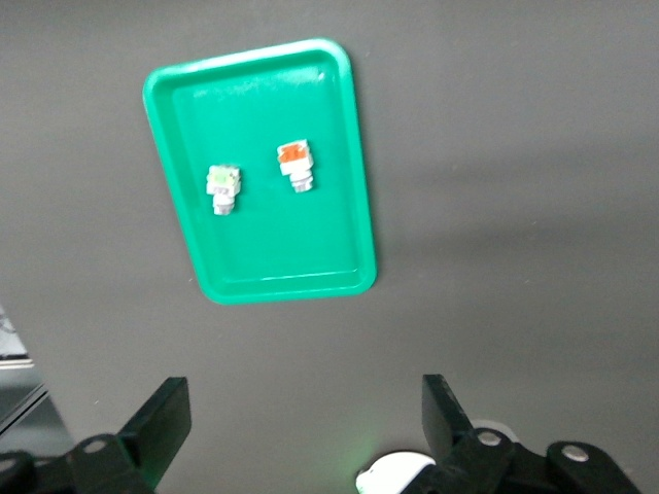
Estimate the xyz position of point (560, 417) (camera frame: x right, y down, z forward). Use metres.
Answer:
(0.373, 0.272, 0.647)

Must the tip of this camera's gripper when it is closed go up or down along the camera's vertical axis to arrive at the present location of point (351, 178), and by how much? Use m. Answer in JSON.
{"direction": "up", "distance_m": 0.159}

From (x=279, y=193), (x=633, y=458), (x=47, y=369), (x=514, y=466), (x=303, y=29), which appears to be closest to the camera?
(x=514, y=466)

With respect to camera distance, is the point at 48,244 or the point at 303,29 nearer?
the point at 303,29

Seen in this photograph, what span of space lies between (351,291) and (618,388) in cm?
44.5

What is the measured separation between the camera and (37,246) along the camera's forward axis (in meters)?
0.641

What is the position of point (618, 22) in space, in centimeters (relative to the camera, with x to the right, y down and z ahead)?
(31.1, -25.0, 43.2)

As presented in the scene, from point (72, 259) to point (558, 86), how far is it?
0.740 m

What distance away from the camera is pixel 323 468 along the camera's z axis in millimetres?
759

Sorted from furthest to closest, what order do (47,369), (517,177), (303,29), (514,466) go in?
(47,369)
(517,177)
(303,29)
(514,466)

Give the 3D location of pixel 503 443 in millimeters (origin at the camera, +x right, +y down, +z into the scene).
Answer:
(44, 50, 103)

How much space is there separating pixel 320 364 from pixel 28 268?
0.515m

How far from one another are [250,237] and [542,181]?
1.321ft

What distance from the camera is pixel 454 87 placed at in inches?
18.79

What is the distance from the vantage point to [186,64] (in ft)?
1.585

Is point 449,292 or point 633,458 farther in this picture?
point 633,458

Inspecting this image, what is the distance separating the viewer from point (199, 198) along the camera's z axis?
57.2 centimetres

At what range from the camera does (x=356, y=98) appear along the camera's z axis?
49.6 cm

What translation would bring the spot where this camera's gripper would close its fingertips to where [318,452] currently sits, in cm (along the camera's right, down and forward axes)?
(-1.6, 31.4, 57.9)

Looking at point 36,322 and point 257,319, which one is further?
point 36,322

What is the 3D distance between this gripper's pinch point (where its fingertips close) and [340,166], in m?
0.407

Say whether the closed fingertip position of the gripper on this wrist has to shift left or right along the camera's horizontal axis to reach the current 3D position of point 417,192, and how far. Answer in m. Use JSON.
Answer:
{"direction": "right", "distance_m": 0.124}

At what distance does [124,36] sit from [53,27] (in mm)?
95

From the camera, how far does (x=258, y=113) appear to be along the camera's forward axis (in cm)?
51.8

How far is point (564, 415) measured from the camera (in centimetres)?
64.4

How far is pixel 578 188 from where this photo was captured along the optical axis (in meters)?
0.504

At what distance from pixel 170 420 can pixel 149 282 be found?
22.17 inches
